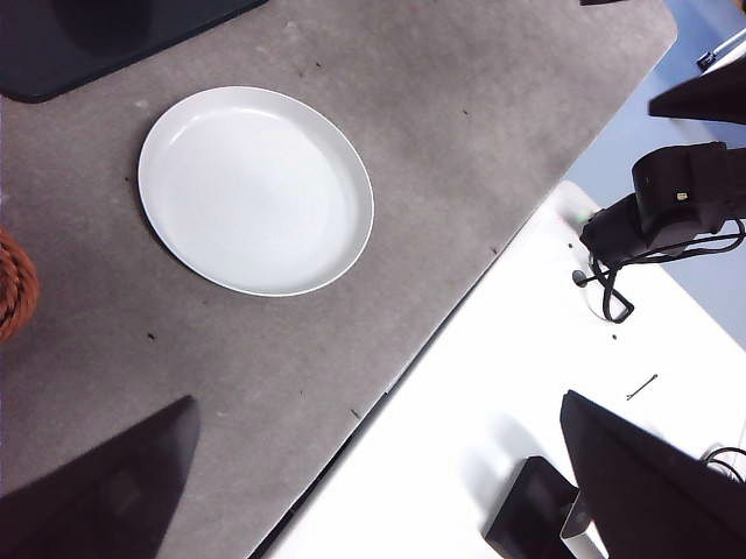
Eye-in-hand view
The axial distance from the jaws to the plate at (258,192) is 329 mm.
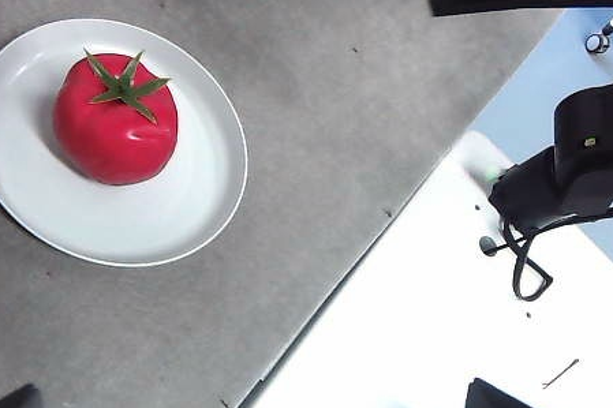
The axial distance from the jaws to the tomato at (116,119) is 276 mm.
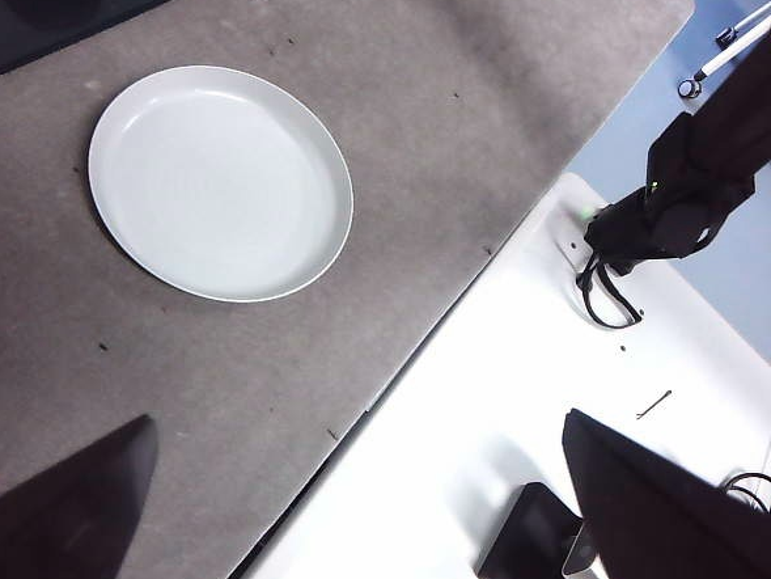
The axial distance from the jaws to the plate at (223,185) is 329 mm.
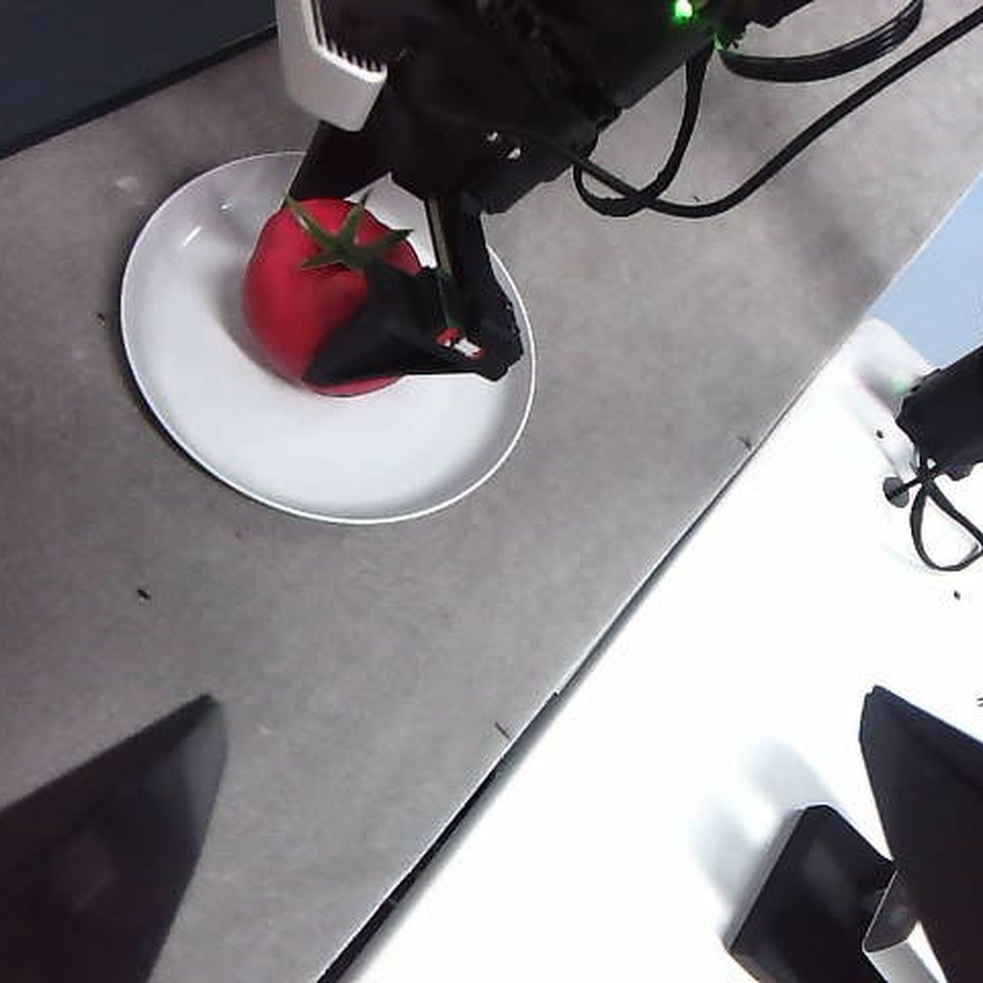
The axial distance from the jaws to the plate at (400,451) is 305 mm.
